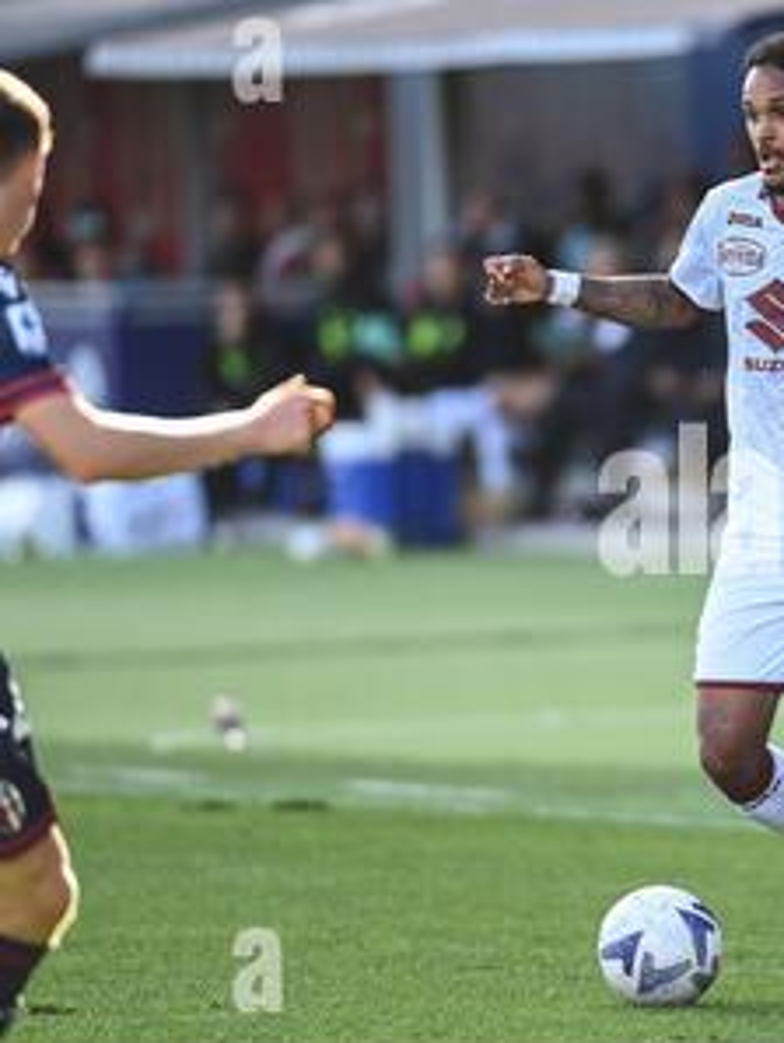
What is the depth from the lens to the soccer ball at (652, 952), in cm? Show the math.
Edges: (596, 945), (723, 945)
Physical size across the view ≈ 29.9 cm
Apparent size = 723 − 596 = 127 px
Focal length ≈ 4360 px
Distance = focal length × physical size / apparent size = 4360 × 29.9 / 127 = 1026.5 cm
